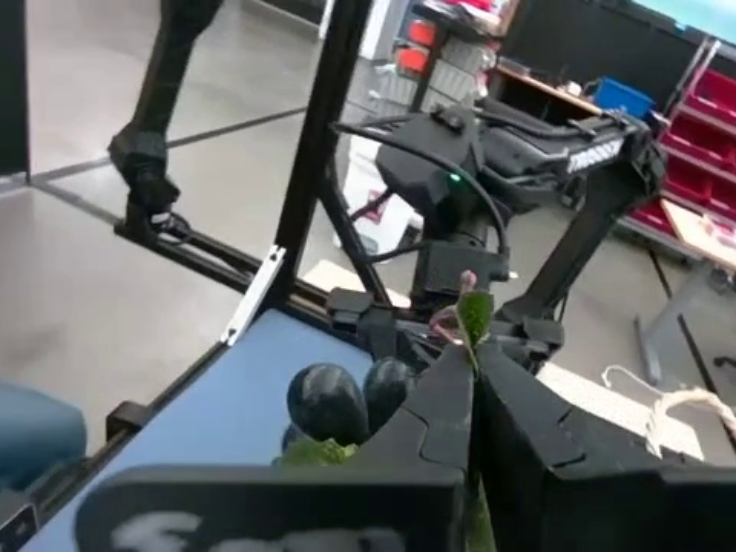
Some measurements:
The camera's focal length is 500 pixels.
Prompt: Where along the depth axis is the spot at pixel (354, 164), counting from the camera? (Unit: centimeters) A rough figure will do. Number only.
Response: 239

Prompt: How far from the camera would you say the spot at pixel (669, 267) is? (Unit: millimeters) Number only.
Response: 3961

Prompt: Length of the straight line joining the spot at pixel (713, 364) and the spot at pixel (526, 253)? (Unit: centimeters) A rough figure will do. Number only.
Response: 133

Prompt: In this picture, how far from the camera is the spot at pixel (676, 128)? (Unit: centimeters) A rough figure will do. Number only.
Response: 363

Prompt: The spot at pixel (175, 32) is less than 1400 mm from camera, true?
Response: yes

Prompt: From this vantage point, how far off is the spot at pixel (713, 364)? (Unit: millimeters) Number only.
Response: 2828

